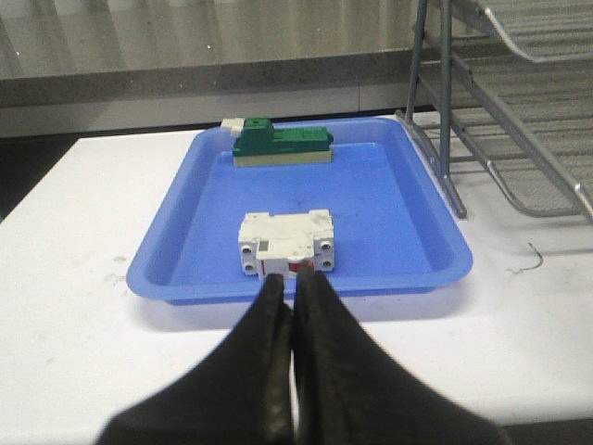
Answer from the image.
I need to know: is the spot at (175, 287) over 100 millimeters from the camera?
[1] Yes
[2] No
1

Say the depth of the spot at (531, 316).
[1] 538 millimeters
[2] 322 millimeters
2

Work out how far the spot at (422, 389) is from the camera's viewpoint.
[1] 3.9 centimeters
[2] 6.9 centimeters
2

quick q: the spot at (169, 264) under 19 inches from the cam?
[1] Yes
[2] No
1

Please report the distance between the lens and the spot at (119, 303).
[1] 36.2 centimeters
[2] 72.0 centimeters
1

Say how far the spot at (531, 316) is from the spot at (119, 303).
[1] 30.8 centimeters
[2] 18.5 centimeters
1

